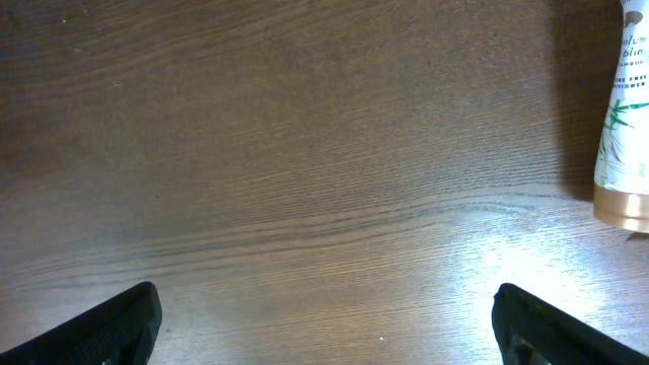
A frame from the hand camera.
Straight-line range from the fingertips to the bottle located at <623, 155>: 8.6 inches.
